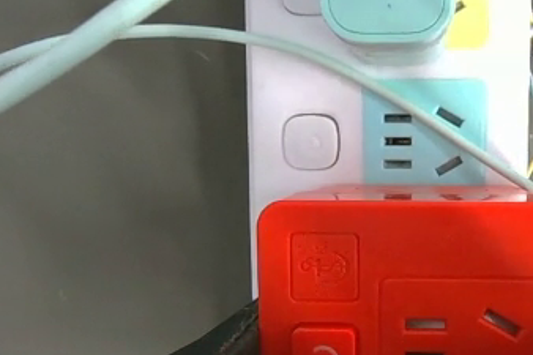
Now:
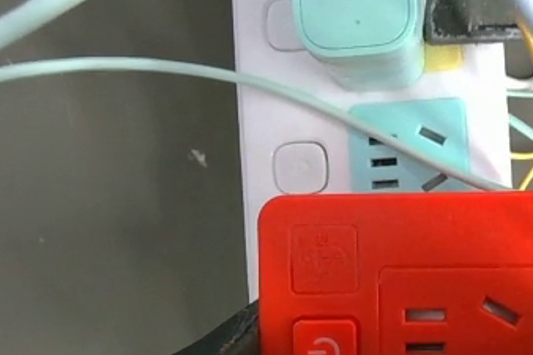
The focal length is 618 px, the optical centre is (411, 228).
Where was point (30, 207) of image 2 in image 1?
[225, 190]
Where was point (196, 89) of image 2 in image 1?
hidden
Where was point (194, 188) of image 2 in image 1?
hidden
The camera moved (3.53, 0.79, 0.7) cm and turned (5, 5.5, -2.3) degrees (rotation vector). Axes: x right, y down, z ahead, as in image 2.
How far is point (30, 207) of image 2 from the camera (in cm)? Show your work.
Same point in image 1: (225, 190)
Lens distortion: small
With the camera's turn undone = (225, 190) rotated by (-5, -5.5, 2.3) degrees = (159, 235)
Shift in x = 159 - 30 = 129 px
Pixels from centre = 159 - 411 = -252 px
Depth = (focal length × move right - pixels from centre × move ahead) / shift = (618 × 3.53 - (-252) × 0.7) / 129 = (2181.54 - (-176.4)) / 129 = 2357.94 / 129 = 18.3 cm
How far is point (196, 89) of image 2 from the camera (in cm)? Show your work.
Same point in image 1: hidden, so can't triangulate
Depth by eye ≈ 20.5 cm
